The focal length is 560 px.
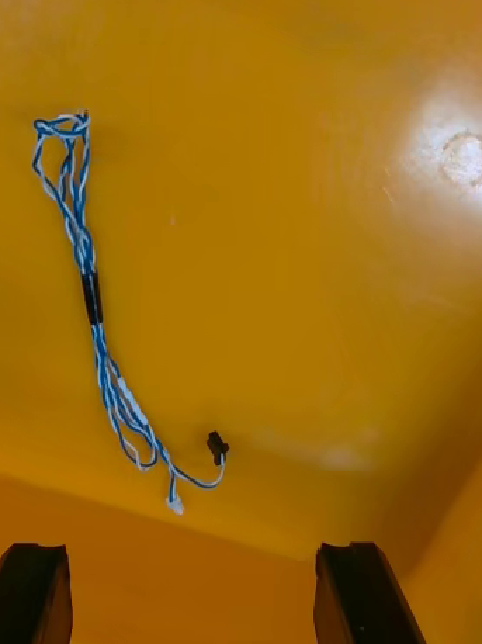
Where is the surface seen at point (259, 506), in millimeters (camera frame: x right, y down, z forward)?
(7, 79, 245)

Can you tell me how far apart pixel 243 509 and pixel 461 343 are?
0.374 feet

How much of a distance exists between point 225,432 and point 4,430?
88mm

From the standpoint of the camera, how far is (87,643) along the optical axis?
18.2 cm

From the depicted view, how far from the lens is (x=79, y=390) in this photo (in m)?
0.213

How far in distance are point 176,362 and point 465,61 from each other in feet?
0.483

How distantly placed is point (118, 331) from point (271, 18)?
0.120 m

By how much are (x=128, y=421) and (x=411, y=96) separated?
0.158 metres

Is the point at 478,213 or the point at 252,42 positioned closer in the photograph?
the point at 252,42

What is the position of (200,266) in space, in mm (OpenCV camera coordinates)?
(-15, -20, 201)

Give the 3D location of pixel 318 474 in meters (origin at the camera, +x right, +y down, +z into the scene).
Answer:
(0.032, 0.065, 0.243)

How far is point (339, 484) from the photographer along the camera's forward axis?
0.810 ft

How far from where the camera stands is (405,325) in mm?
223

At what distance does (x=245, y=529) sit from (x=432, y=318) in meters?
0.120

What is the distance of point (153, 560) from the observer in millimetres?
225

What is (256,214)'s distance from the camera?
7.77 inches

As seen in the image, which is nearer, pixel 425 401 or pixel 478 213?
pixel 478 213

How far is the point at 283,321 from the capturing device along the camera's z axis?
21.4cm

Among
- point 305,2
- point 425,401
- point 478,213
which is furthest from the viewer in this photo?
point 425,401

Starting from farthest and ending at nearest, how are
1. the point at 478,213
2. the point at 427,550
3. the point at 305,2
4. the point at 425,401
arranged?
the point at 427,550 > the point at 425,401 > the point at 478,213 > the point at 305,2

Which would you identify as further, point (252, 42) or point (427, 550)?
point (427, 550)

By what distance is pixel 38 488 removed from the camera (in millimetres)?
226

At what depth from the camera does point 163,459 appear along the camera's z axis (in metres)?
0.224
